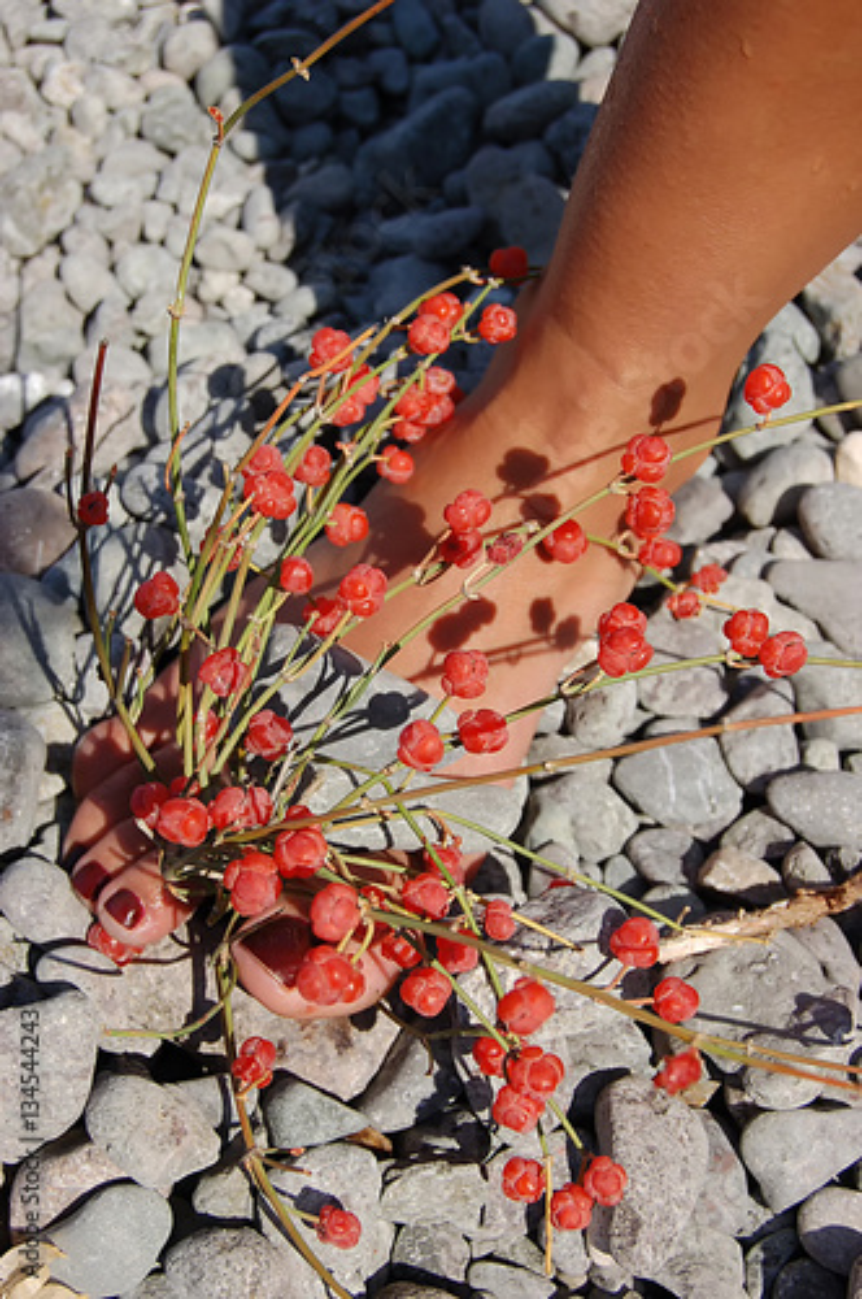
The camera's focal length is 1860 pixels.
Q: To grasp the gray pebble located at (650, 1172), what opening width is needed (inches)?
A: ~1.1 in
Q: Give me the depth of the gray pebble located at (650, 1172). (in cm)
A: ~46.4 cm
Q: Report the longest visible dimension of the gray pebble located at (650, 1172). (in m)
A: ~0.048 m
